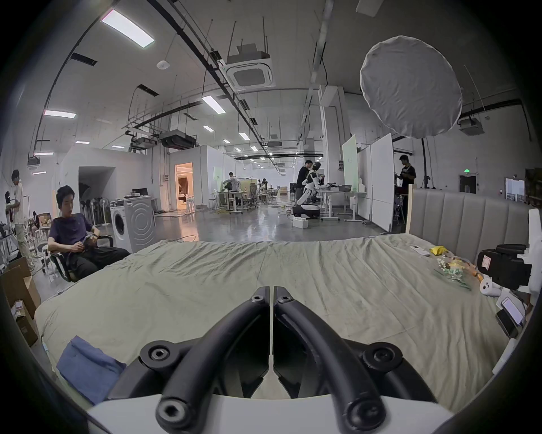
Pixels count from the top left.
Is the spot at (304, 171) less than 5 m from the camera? yes
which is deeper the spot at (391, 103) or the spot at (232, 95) spot at (232, 95)
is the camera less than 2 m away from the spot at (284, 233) no
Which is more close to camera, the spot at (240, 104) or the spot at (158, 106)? spot at (158, 106)
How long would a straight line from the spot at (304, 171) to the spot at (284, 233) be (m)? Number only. 1.94
